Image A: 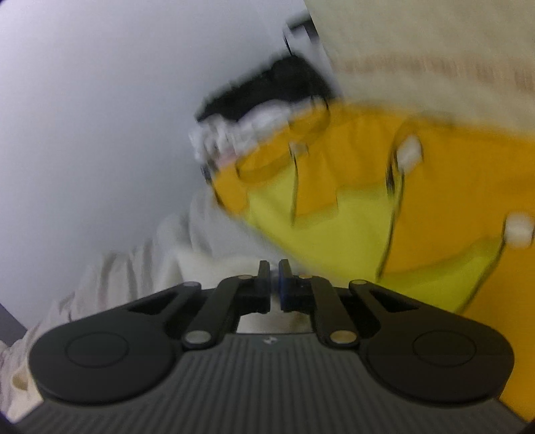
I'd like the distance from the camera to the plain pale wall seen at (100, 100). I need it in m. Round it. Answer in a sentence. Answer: From the viewpoint of this photo, the plain pale wall seen at (100, 100) is 0.68 meters away.
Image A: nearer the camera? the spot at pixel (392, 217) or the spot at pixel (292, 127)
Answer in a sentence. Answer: Comparing the spot at pixel (392, 217) and the spot at pixel (292, 127), the smaller distance from the camera belongs to the spot at pixel (392, 217).
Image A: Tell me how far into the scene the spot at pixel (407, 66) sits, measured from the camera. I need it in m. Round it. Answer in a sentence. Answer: In camera coordinates, the spot at pixel (407, 66) has a depth of 0.29 meters.
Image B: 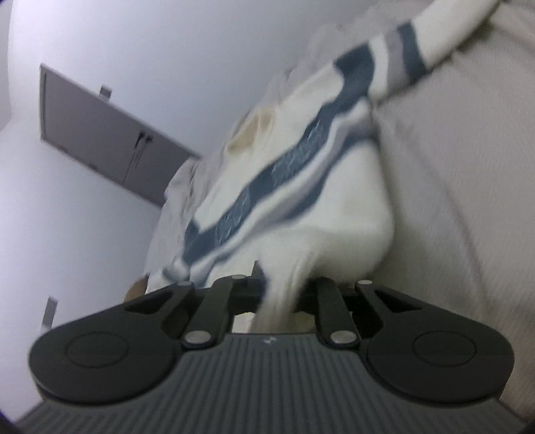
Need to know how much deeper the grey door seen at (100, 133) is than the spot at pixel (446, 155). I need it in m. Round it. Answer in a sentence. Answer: The grey door seen at (100, 133) is more remote from the camera than the spot at pixel (446, 155) by 1.34 meters.
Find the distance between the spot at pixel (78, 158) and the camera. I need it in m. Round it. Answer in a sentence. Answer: From where the picture was taken, the spot at pixel (78, 158) is about 1.77 meters away.
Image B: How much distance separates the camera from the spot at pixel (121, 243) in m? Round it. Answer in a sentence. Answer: Measured from the camera, the spot at pixel (121, 243) is 1.91 meters away.
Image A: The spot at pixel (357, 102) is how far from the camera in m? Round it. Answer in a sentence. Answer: From the lens, the spot at pixel (357, 102) is about 0.47 meters away.
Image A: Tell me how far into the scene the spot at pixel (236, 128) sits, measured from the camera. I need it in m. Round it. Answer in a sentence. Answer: Looking through the camera, the spot at pixel (236, 128) is about 0.62 meters away.
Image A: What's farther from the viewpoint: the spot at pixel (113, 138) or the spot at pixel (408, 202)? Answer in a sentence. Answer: Between the spot at pixel (408, 202) and the spot at pixel (113, 138), the one that lies farther from the camera is the spot at pixel (113, 138).
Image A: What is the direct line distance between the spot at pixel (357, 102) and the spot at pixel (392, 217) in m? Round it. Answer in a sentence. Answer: Measured in 3D, the distance from the spot at pixel (357, 102) to the spot at pixel (392, 217) is 0.35 meters.
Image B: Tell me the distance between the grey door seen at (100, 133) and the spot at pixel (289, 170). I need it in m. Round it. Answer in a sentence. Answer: The grey door seen at (100, 133) and the spot at pixel (289, 170) are 1.86 meters apart.
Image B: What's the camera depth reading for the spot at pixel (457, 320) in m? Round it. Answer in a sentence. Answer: The camera is separated from the spot at pixel (457, 320) by 0.05 meters.
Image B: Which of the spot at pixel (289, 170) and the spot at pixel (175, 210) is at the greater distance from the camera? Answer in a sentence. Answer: Looking at the spot at pixel (289, 170) and the spot at pixel (175, 210), the one further back is the spot at pixel (175, 210).
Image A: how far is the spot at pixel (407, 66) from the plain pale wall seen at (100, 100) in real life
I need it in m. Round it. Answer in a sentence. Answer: A string stretched from the plain pale wall seen at (100, 100) to the spot at pixel (407, 66) would measure 0.92 meters.
